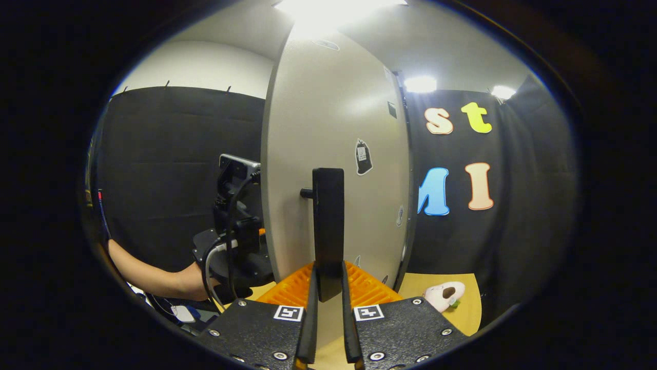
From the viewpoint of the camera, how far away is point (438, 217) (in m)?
0.78

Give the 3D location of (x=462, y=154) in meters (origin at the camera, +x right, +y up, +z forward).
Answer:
(0.820, 0.241, 0.749)

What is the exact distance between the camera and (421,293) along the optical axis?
1.595 feet

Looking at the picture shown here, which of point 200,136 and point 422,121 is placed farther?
point 422,121

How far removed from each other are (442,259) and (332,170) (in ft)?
3.37

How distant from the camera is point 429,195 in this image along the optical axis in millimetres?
827

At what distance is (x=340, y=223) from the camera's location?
12.2cm

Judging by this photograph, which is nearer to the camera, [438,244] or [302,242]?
[302,242]

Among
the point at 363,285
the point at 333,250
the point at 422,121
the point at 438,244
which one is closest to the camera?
the point at 363,285

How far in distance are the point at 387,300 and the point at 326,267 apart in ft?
0.20

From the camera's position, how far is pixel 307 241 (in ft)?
0.45

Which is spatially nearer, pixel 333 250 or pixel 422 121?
pixel 333 250

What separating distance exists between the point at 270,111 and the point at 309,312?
0.500 ft

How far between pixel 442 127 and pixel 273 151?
1.17 m

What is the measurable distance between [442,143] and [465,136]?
198 millimetres

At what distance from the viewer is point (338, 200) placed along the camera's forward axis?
119mm

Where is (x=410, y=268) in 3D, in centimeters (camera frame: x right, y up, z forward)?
(50.2, -55.4, 81.6)

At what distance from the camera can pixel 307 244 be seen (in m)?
0.14

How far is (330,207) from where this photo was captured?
116 millimetres

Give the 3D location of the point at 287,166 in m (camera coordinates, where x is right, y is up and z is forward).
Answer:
(-0.032, 0.020, 0.122)

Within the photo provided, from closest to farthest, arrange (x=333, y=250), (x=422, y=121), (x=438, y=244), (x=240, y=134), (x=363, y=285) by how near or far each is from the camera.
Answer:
(x=363, y=285)
(x=333, y=250)
(x=240, y=134)
(x=438, y=244)
(x=422, y=121)

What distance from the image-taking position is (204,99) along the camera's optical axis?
451 millimetres

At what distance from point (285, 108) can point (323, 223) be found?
0.351ft
